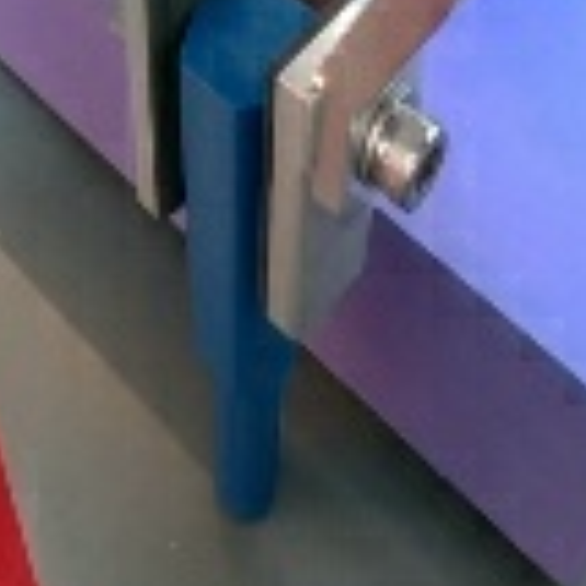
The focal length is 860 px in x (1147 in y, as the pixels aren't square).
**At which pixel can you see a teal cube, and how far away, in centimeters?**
The camera can't see the teal cube from here.

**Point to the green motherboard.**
No green motherboard in view, so I can't say.

